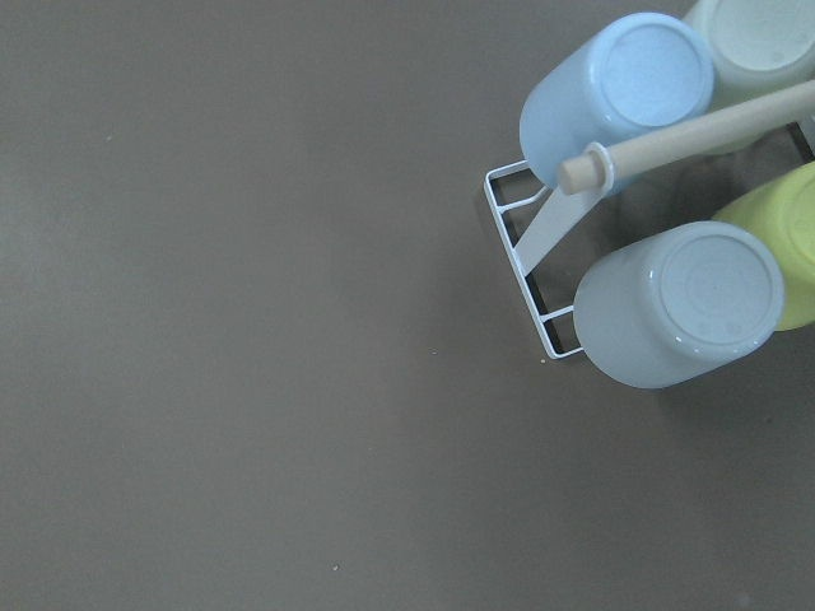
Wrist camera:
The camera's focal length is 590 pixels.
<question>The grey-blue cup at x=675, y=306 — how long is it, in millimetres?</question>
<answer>approx. 92 millimetres</answer>
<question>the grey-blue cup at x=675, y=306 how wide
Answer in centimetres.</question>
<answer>approx. 6.2 centimetres</answer>
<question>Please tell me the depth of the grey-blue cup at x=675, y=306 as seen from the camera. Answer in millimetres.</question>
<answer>approx. 236 millimetres</answer>
